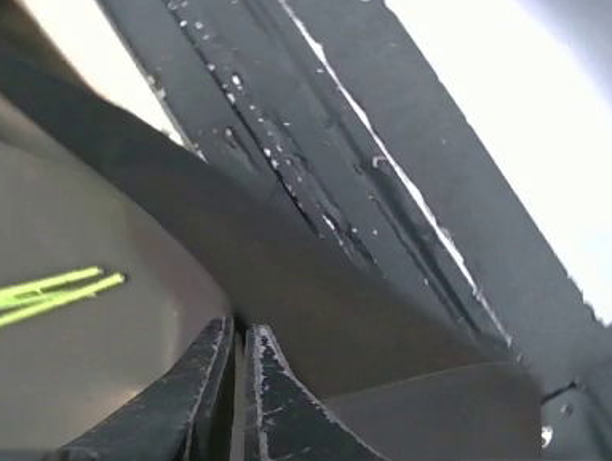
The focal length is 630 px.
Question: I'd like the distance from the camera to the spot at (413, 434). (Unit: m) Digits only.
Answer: 0.360

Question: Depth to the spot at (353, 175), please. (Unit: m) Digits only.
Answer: 0.376

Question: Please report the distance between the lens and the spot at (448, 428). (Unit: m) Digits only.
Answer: 0.361

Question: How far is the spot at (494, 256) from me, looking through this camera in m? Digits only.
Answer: 0.364

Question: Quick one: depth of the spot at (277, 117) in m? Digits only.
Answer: 0.383

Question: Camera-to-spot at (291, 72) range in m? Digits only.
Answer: 0.380

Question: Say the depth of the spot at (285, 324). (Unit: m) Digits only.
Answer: 0.362

